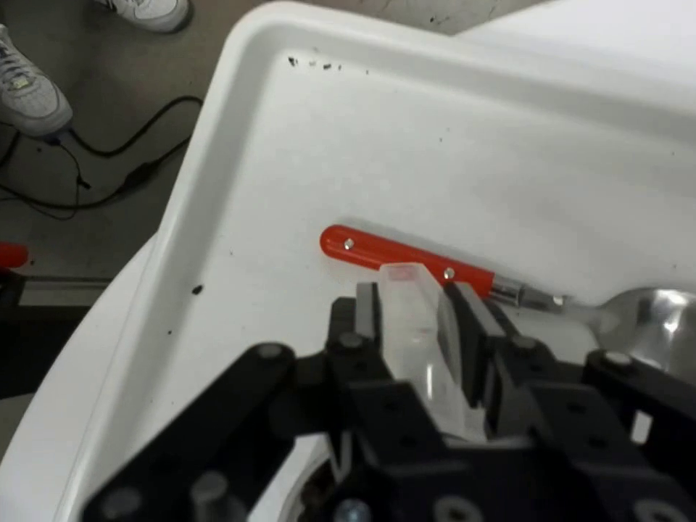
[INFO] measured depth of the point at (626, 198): 25.1 centimeters.
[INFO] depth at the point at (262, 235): 28.4 centimeters.
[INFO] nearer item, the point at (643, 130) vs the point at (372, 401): The point at (372, 401).
